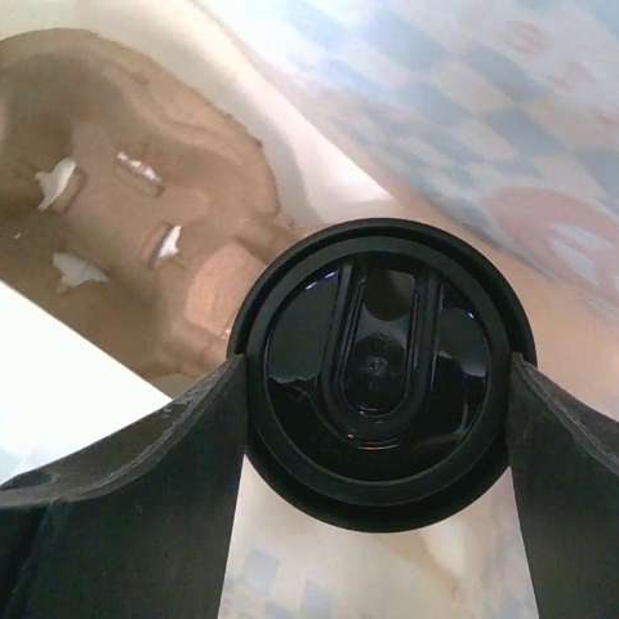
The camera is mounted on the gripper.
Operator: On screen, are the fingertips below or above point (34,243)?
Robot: Below
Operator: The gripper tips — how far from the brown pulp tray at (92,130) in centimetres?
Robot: 16.0 cm
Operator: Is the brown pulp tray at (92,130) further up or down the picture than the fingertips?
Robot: Up
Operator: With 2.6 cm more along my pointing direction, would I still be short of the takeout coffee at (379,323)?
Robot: No
